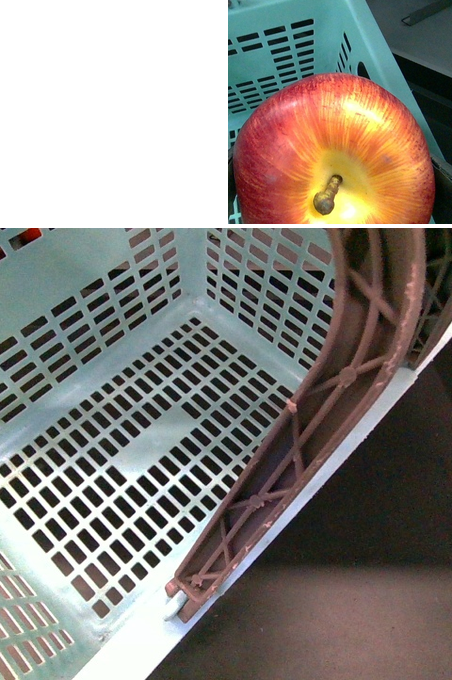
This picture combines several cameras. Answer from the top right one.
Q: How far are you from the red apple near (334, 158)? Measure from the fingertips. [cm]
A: ~3.0 cm
